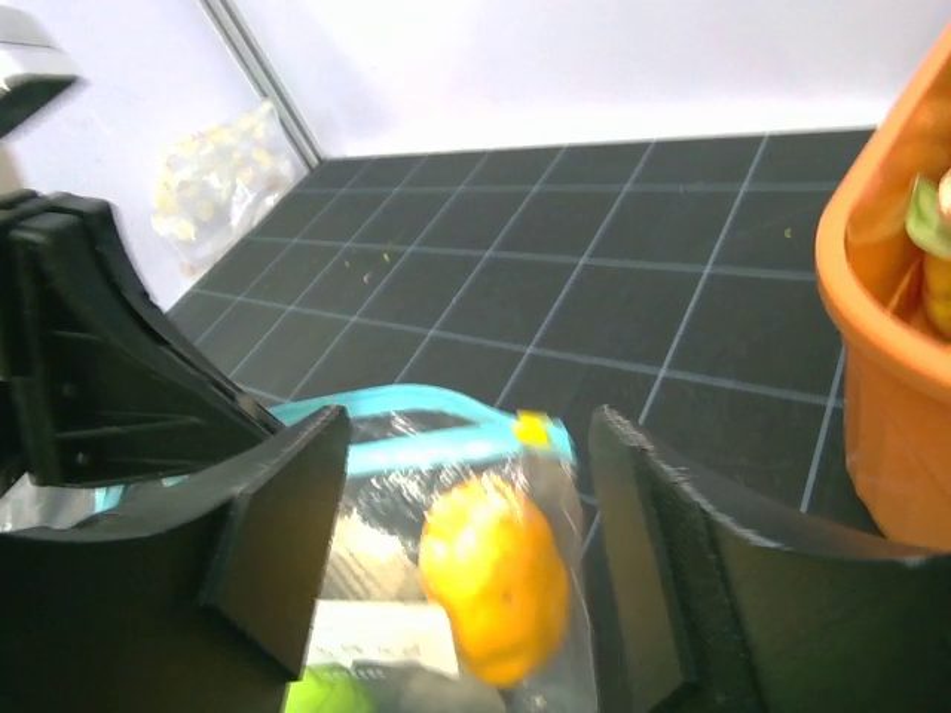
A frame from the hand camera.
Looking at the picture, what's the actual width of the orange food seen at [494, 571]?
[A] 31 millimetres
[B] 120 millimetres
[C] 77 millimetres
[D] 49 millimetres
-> [D] 49 millimetres
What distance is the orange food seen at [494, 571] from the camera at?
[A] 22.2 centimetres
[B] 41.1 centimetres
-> [A] 22.2 centimetres
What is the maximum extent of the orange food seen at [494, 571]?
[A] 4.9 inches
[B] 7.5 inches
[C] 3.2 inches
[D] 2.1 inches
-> [C] 3.2 inches
